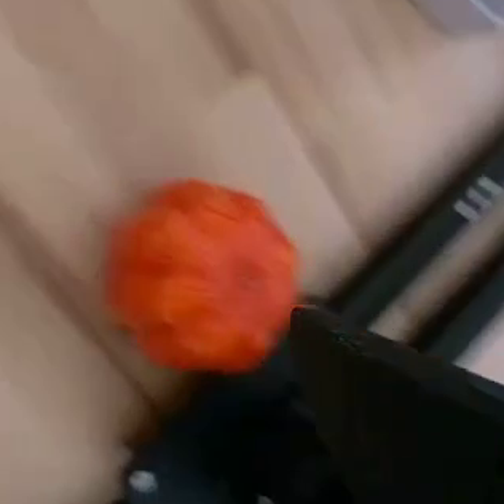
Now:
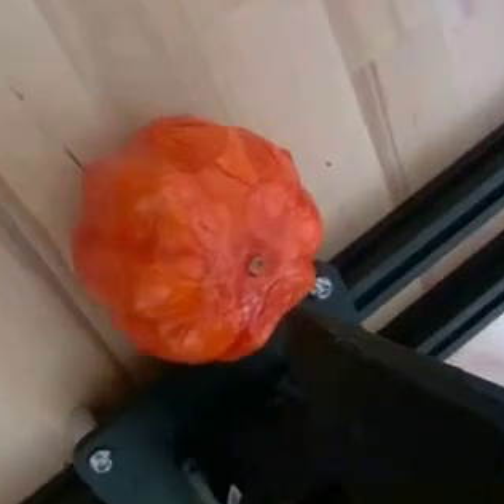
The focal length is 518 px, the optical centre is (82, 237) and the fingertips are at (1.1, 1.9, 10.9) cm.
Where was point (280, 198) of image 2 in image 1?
[259, 228]
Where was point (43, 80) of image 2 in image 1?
[75, 170]
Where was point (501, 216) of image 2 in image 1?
[462, 254]
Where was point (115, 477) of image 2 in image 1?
[157, 498]
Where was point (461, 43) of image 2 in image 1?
[390, 120]
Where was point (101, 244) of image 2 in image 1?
[126, 276]
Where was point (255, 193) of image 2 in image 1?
[239, 225]
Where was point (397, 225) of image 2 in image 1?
[372, 266]
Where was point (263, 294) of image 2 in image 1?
[256, 303]
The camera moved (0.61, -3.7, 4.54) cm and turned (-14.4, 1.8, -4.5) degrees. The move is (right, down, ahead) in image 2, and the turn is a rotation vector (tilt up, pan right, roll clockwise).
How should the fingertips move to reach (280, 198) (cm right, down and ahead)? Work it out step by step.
Same point in image 1: (259, 228)
Lens distortion: small
Corrected for the turn = (259, 228) rotated by (14.4, -1.8, 4.5) degrees = (252, 109)
Disparity in y = 109 - 198 = -89 px
Pixels from centre = 109 - 237 = -128 px
Depth = (focal length * move down - pixels from centre * move ahead) / disparity = (518 * (-3.7) - (-128) * 4.54) / (-89) = (-1916.6 - (-581.12)) / (-89) = -1335.48 / (-89) = 15.0 cm
Right of the camera = (x - centre x) * depth / focal length = (280 - 82) * 15.0 / 518 = 5.7 cm
Down from the camera = (y - centre y) * depth / focal length = (198 - 237) * 15.0 / 518 = -1.1 cm
From the fingertips = (right, down, depth) - fingertips = (5.7, -1.1, 15.0) - (1.1, 1.9, 10.9) = (4.6, -3.0, 4.1) cm
Between the fingers? no
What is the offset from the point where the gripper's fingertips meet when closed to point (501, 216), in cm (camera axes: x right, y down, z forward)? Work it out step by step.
Same point in image 1: (462, 254)
Lens distortion: small
Corrected for the turn = (462, 254) rotated by (14.4, -1.8, 4.5) degrees = (446, 153)
Disparity in y = 153 - 216 = -63 px
Pixels from centre = 153 - 237 = -84 px
Depth = (focal length * move down - pixels from centre * move ahead) / disparity = (518 * (-3.7) - (-84) * 4.54) / (-63) = (-1916.6 - (-381.36)) / (-63) = -1535.24 / (-63) = 24.4 cm
Right of the camera ~ 20.0 cm
Down from the camera ~ -1.0 cm
From the fingertips = (right, down, depth) - fingertips = (20.0, -1.0, 24.4) - (1.1, 1.9, 10.9) = (18.9, -2.9, 13.5) cm
Between the fingers? no
